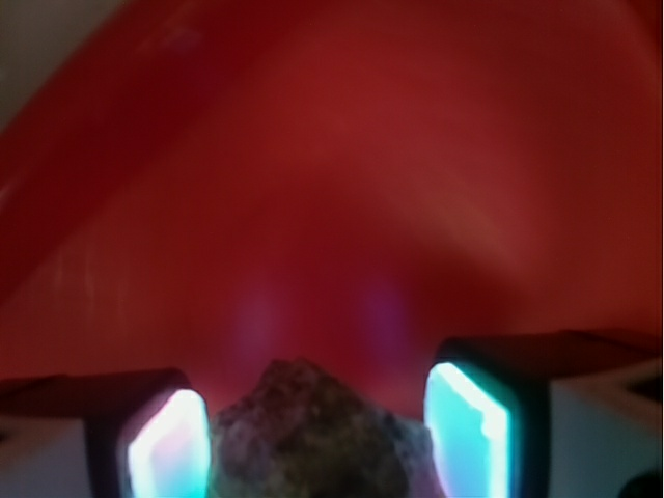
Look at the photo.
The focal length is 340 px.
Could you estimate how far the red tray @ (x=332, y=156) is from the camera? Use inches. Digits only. 3
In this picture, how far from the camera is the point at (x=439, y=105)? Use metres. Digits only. 0.08
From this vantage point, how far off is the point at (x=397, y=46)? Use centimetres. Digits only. 8
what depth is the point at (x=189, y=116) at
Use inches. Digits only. 3
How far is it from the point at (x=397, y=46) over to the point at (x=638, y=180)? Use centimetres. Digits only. 7
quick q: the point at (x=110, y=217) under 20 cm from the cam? Yep.
